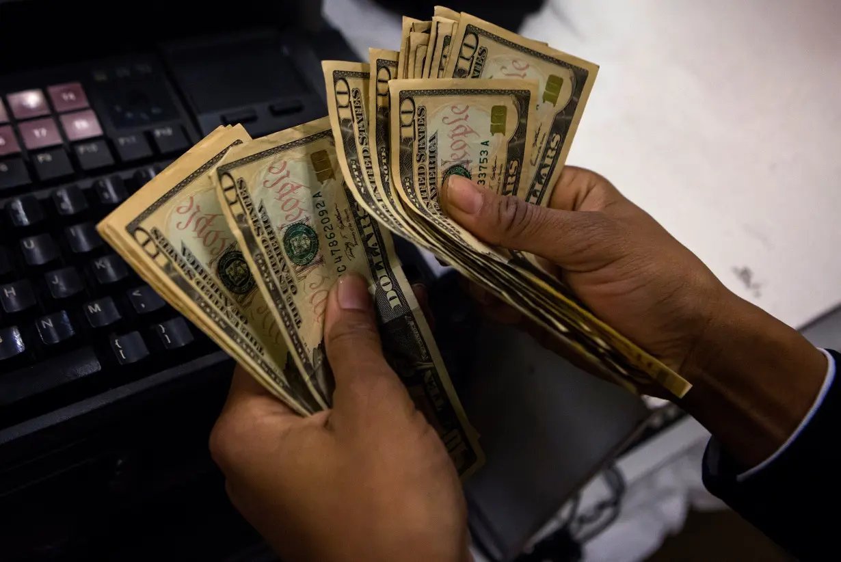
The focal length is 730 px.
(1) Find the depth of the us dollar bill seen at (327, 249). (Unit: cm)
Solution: 27 centimeters
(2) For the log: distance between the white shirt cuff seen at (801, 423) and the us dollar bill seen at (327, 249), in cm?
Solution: 20 centimeters
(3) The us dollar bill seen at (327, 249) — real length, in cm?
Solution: 14 centimeters
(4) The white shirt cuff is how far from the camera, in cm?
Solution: 28 centimeters
